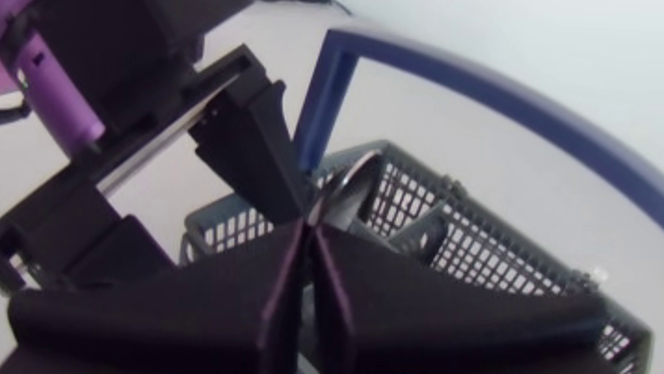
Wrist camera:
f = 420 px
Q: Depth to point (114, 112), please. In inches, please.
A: Around 4.9 in.
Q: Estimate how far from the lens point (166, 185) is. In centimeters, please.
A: Its depth is about 37.2 cm.
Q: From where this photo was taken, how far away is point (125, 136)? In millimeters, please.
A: Estimated at 132 mm.
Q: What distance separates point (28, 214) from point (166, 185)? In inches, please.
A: Looks like 10.8 in.
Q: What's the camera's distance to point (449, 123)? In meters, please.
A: It's 0.576 m away.
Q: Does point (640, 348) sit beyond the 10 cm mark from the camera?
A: yes
